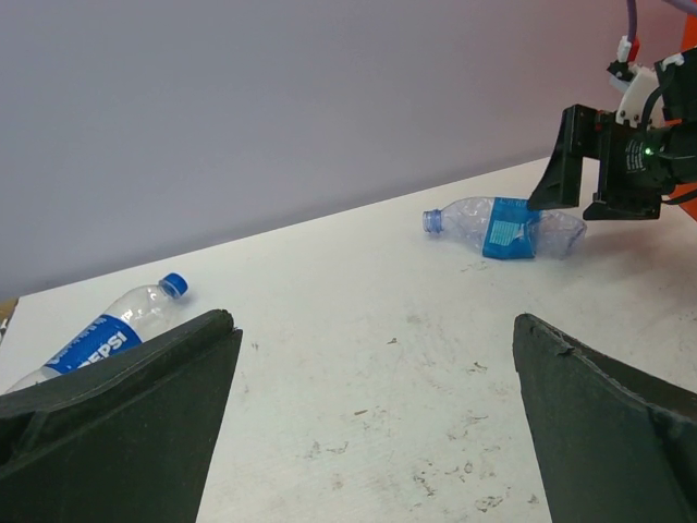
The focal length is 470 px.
<question>If a sheet were pulled sideways across the picture so it covered the bottle near (508, 231) before the label near (107, 338), which side would it come from, right or left?</question>
<answer>right</answer>
<question>Plotting raw top-origin pixel (x, y) centers on a standard y-up chart, which point sits nearer the chart's top, the label near (107, 338) or the bottle near (508, 231)?</question>
<answer>the label</answer>
<question>If a scanner read this picture from top to bottom, which of the bottle near (508, 231) or the label near (107, 338) would get scanned first?</question>
<answer>the bottle</answer>
<question>If the label near (107, 338) had been mistakenly moved to exactly where the bottle near (508, 231) is, which way would it need to go back in the image, right or left?</question>
<answer>left</answer>
